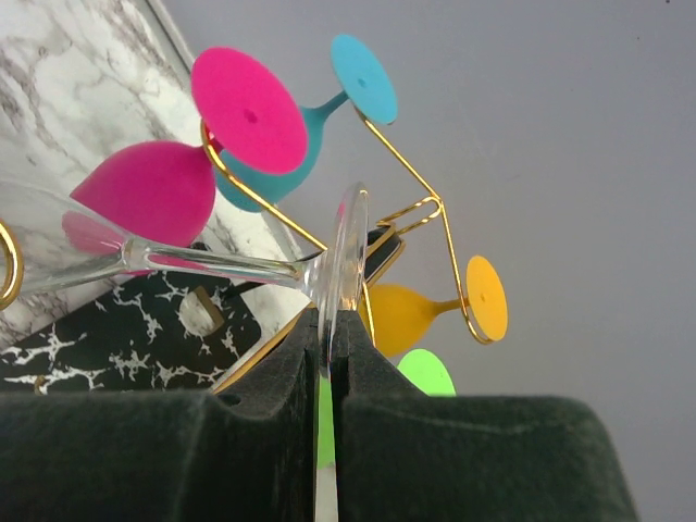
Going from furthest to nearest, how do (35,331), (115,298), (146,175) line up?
(115,298) → (35,331) → (146,175)

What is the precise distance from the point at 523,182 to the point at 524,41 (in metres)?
0.143

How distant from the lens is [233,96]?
0.748ft

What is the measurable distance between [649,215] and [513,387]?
0.287 m

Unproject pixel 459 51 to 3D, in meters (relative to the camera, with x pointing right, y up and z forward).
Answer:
(0.116, 0.224, 0.451)

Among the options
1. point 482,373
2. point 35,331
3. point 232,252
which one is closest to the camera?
point 35,331

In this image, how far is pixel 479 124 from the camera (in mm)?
474

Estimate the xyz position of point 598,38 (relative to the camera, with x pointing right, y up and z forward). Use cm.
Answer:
(23.2, 20.9, 39.4)

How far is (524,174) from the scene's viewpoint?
475 mm

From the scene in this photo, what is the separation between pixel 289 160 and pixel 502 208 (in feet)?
1.103

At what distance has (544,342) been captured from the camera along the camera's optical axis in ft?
1.799

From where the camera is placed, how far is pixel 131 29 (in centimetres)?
53.2

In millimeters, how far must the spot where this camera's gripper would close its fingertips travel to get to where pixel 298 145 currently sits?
137

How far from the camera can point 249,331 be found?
0.515 metres

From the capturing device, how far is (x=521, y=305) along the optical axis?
54.1cm

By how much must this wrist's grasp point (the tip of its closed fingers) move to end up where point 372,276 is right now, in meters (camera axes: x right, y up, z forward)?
(0.021, 0.009, 0.131)

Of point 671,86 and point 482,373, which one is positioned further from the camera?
point 482,373

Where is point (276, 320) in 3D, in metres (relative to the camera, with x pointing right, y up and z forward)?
(-0.099, -0.077, 0.579)

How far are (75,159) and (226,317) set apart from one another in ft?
0.745

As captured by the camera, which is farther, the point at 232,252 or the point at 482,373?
the point at 482,373

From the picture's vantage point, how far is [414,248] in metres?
0.575

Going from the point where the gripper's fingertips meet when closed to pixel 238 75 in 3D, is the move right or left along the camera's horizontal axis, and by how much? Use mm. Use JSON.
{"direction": "left", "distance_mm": 54}

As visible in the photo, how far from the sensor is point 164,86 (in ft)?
1.799

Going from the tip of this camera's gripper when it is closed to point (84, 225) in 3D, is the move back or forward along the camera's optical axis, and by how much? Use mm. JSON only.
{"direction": "forward", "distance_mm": 26}

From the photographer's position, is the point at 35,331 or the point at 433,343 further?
the point at 433,343

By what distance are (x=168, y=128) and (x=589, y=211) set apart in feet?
1.661

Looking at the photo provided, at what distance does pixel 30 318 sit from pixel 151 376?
0.375 feet
